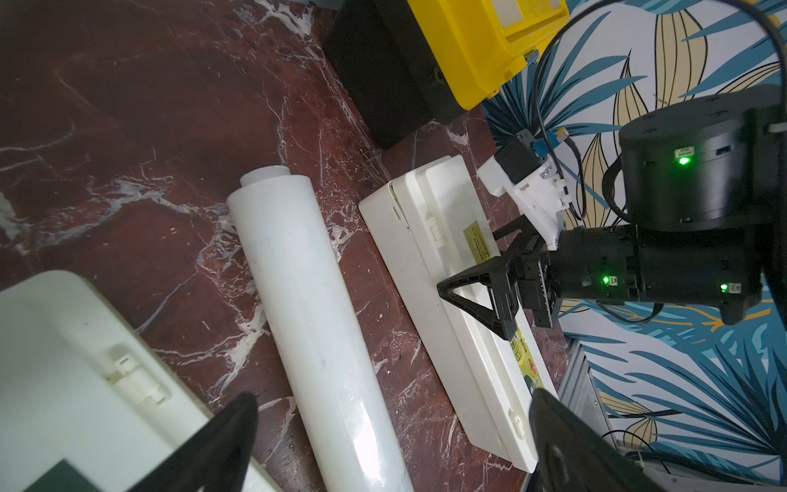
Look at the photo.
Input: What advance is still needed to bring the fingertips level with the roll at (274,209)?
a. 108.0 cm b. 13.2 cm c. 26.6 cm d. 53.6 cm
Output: b.
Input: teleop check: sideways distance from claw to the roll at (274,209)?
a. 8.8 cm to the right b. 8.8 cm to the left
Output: b.
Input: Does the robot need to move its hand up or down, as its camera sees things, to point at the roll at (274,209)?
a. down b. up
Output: b.
